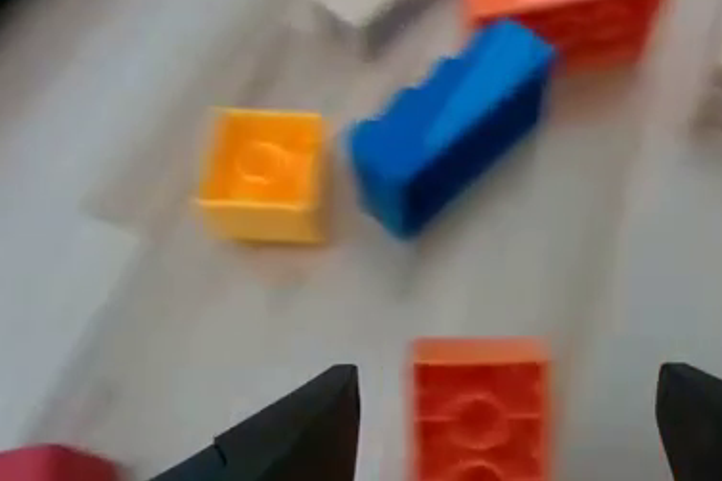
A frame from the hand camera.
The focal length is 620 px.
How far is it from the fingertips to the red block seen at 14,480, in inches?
approx. 4.2 in
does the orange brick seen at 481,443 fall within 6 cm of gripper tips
yes
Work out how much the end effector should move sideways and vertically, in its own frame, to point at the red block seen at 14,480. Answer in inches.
4.0 in left; 1.1 in down
